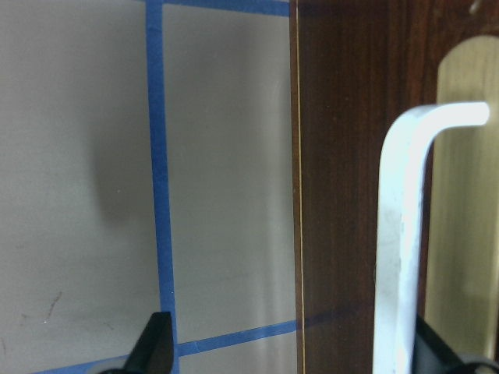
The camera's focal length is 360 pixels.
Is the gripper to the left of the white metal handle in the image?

yes

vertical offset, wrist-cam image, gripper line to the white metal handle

up by 3.1 in

